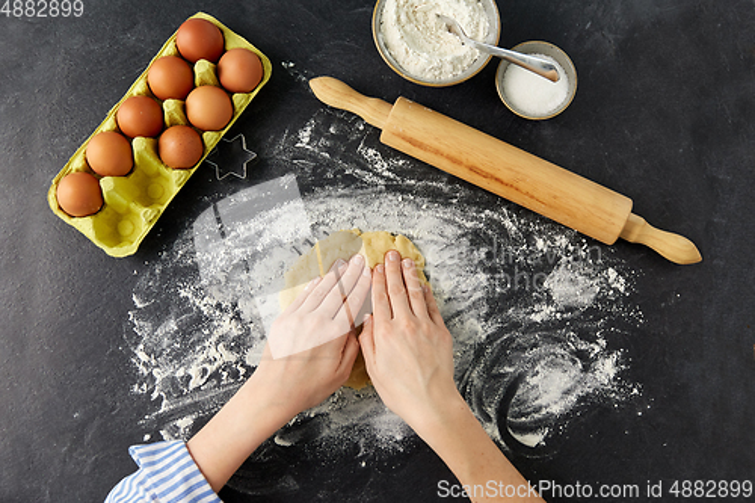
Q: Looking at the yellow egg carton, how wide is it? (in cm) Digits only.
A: 10.1
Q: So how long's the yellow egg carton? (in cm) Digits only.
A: 24.9
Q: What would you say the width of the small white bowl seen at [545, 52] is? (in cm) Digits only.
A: 8.0
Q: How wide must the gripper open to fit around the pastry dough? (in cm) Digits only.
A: 16.2
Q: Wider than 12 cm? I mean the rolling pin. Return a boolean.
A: false
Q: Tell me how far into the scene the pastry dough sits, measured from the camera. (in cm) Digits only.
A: 56.0
